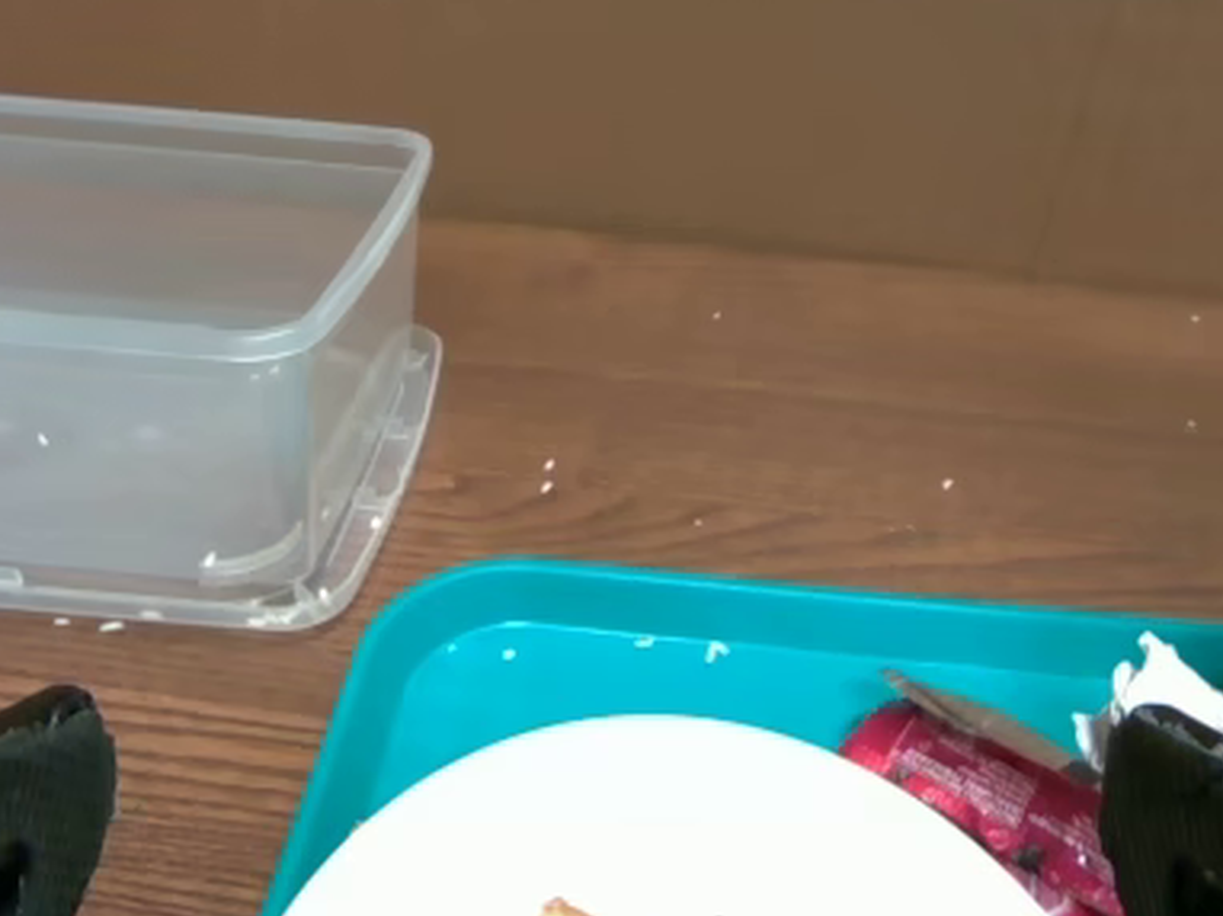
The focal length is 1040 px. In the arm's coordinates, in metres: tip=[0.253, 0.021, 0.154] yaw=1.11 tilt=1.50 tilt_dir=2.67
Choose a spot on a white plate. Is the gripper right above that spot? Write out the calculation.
White plate: pixel (696, 824)
Where the gripper would land: below the image
Offset right in the image ~ 0.035 m
Offset up in the image ~ 0.105 m
Image right, in the arm's axes = (cos(yaw), sin(yaw)) = (cos(1.11), sin(1.11)) = (0.445, 0.896)
Image up, in the arm's axes = (-sin(yaw), cos(yaw)) = (-0.896, 0.445)
Move = offset right * image right + offset up * image up = 0.035 * (0.445, 0.896) + 0.105 * (-0.896, 0.445) = (-0.079, 0.078) m
Target = tip + move = (0.253, 0.021) + (-0.079, 0.078) = (0.174, 0.099) m
Distance to move = sqrt((-0.079)**2 + 0.078**2) = 0.111 m
Lined up (within 0.02 m)? 0.111 >= 0.02, so no
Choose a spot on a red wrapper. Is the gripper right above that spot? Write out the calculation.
Red wrapper: pixel (997, 792)
Where the gripper would land: below the image
Offset right in the image ~ 0.117 m
Offset up in the image ~ 0.118 m
Image right, in the arm's axes = (cos(yaw), sin(yaw)) = (cos(1.11), sin(1.11)) = (0.445, 0.896)
Image up, in the arm's axes = (-sin(yaw), cos(yaw)) = (-0.896, 0.445)
Move = offset right * image right + offset up * image up = 0.117 * (0.445, 0.896) + 0.118 * (-0.896, 0.445) = (-0.054, 0.157) m
Target = tip + move = (0.253, 0.021) + (-0.054, 0.157) = (0.199, 0.178) m
Distance to move = sqrt((-0.054)**2 + 0.157**2) = 0.166 m
Lined up (within 0.02 m)? 0.166 >= 0.02, so no
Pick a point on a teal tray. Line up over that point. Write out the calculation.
Teal tray: pixel (526, 645)
Where the gripper would land: below the image
Offset right in the image ~ -0.012 m
Offset up in the image ~ 0.177 m
Image right, in the arm's axes = (cos(yaw), sin(yaw)) = (cos(1.11), sin(1.11)) = (0.445, 0.896)
Image up, in the arm's axes = (-sin(yaw), cos(yaw)) = (-0.896, 0.445)
Move = offset right * image right + offset up * image up = -0.012 * (0.445, 0.896) + 0.177 * (-0.896, 0.445) = (-0.164, 0.068) m
Target = tip + move = (0.253, 0.021) + (-0.164, 0.068) = (0.089, 0.089) m
Distance to move = sqrt((-0.164)**2 + 0.068**2) = 0.178 m
Already lined up (within 0.02 m)? 0.178 >= 0.02, so no
